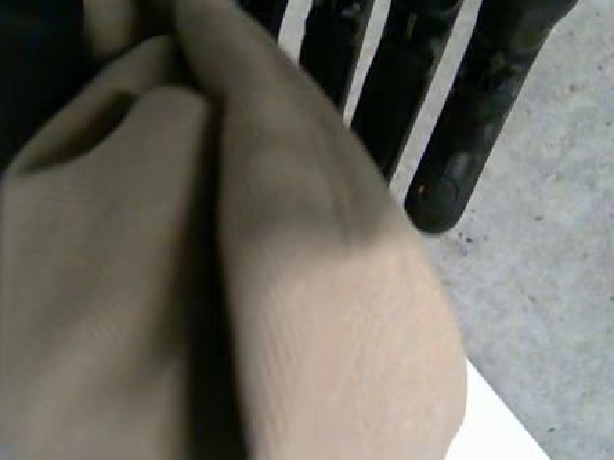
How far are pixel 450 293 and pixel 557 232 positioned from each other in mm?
116

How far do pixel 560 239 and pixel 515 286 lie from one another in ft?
0.199

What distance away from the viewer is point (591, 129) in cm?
53.3

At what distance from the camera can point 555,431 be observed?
0.534 m

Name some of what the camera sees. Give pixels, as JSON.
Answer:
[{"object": "tan cloth", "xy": [237, 329]}]

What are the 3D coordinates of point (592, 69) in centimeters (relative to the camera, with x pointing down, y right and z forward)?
(-15.0, 26.6, 53.4)

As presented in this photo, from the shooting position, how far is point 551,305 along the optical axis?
539mm

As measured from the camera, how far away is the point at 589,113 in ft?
1.751

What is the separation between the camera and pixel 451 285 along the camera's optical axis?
0.568 m

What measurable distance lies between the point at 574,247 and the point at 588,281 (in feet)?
0.108

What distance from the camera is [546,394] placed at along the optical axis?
53.7 cm

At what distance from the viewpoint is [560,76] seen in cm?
54.3

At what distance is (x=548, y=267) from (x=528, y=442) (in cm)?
16.3

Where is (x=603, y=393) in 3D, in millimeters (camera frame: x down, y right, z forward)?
(151, 272, 522)

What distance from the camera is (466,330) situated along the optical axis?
56.3cm
